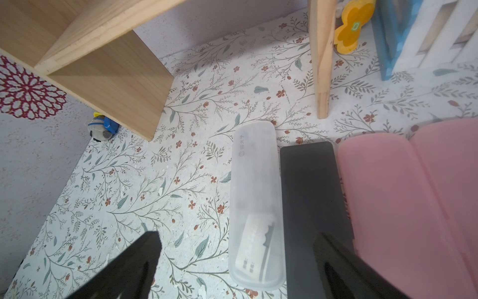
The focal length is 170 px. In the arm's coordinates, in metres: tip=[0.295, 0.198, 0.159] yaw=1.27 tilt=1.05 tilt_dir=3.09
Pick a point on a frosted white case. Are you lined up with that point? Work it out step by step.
Frosted white case: at (256, 225)
Going straight down, the gripper lands at: (284, 247)
Gap right in the image: about -0.035 m
Gap up in the image: about 0.026 m
Image right, in the arm's axes = (cos(yaw), sin(yaw)) = (cos(1.27), sin(1.27)) = (0.296, 0.955)
Image up, in the arm's axes = (-sin(yaw), cos(yaw)) = (-0.955, 0.296)
Move = gap right * image right + gap up * image up = -0.035 * (0.296, 0.955) + 0.026 * (-0.955, 0.296) = (-0.035, -0.026) m
Goal = tip + move = (0.295, 0.198) + (-0.035, -0.026) = (0.260, 0.172) m
Length of the move = sqrt((-0.035)^2 + (-0.026)^2) = 0.044 m
Lined up (within 0.02 m)? 0.044 >= 0.02, so no
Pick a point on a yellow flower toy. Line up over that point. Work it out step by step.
Yellow flower toy: at (357, 13)
Going straight down, the gripper lands at: (284, 247)
Gap right in the image: about 0.162 m
Gap up in the image: about 0.292 m
Image right, in the arm's axes = (cos(yaw), sin(yaw)) = (cos(1.27), sin(1.27)) = (0.296, 0.955)
Image up, in the arm's axes = (-sin(yaw), cos(yaw)) = (-0.955, 0.296)
Move = gap right * image right + gap up * image up = 0.162 * (0.296, 0.955) + 0.292 * (-0.955, 0.296) = (-0.231, 0.241) m
Goal = tip + move = (0.295, 0.198) + (-0.231, 0.241) = (0.064, 0.439) m
Length of the move = sqrt((-0.231)^2 + 0.241^2) = 0.334 m
Lined up before the move (within 0.02 m)? 0.334 >= 0.02, so no
